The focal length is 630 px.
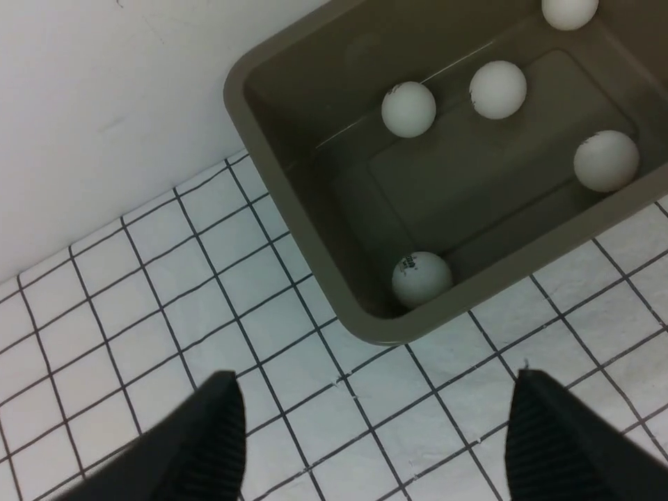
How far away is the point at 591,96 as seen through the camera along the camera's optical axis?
0.46m

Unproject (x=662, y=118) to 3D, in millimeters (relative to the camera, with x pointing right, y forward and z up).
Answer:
(230, 435, 93)

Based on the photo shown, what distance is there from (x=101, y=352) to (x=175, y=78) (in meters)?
0.21

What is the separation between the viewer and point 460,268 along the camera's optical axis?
43.0 cm

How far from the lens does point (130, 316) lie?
47.9 centimetres

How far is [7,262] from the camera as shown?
0.50 metres

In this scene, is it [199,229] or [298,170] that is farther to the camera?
[199,229]

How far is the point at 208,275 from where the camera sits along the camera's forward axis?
477mm

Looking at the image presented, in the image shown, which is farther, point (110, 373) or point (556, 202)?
point (110, 373)

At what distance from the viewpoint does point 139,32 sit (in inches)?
15.12

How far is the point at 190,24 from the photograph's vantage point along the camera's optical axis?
0.40 m

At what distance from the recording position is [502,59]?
1.593 feet

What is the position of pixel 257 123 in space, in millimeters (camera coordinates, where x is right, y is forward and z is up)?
(-49, 406, 81)

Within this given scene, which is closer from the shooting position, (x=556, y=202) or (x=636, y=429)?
(x=636, y=429)

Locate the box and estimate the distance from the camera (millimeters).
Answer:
(289, 174), 401 millimeters

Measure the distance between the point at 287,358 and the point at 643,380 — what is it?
230 millimetres

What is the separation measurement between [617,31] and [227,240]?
1.075 ft

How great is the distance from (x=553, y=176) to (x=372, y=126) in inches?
5.60
